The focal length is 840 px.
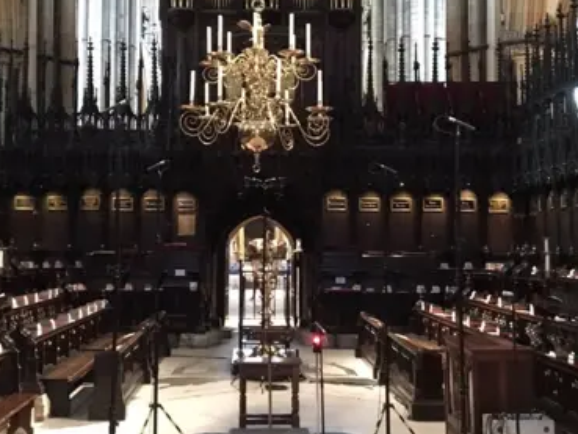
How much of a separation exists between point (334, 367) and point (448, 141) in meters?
6.00

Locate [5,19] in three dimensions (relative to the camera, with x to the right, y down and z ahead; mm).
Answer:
(-6845, -4764, 19930)

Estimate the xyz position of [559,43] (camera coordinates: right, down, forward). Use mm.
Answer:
(4559, -2931, 14212)

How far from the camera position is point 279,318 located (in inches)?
814

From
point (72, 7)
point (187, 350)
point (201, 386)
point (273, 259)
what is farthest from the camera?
point (72, 7)

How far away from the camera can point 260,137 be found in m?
12.0

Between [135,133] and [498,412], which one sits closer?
[498,412]

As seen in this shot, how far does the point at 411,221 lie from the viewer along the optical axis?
57.8 ft

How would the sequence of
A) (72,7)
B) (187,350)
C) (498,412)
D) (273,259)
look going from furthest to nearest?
(72,7) → (187,350) → (273,259) → (498,412)

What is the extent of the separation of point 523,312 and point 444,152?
744 cm

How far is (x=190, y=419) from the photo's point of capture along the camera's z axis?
9.34 meters

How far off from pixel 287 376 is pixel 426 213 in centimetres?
925

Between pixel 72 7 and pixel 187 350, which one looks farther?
pixel 72 7

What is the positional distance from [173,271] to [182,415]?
7.87 m

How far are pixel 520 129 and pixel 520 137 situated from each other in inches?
7.1

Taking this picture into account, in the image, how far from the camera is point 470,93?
18605mm

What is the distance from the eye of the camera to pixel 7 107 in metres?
17.2

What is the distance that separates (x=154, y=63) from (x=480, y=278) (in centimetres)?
829

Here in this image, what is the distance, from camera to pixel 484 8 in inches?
826

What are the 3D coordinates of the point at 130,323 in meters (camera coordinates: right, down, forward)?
(-3.13, 2.10, 16.58)

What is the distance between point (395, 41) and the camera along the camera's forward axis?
3002 cm

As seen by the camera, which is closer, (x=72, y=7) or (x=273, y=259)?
(x=273, y=259)

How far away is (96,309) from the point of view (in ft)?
43.8
